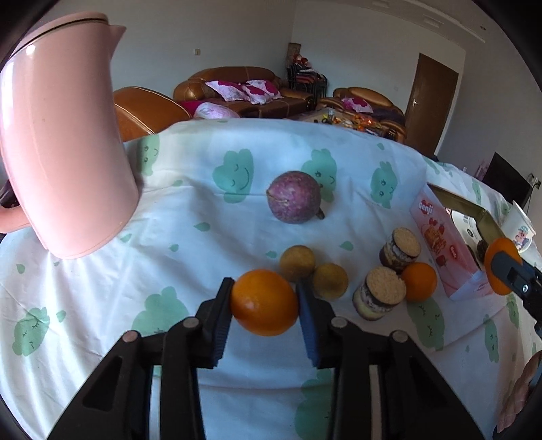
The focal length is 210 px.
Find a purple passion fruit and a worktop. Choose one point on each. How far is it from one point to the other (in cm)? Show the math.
Purple passion fruit: pixel (294, 197), depth ~ 16.4 cm
Worktop: pixel (203, 257), depth ~ 15.4 cm
Difference across the image ~ 8.5 cm
Depth difference = 16.4 - 15.4 = 1.0 cm
Distance = sqrt(difference across the image**2 + depth difference**2) = sqrt(8.5**2 + 1.0**2) = 8.6 cm
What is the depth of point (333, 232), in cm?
19.1
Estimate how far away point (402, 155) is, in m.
0.236
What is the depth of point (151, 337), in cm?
7.0
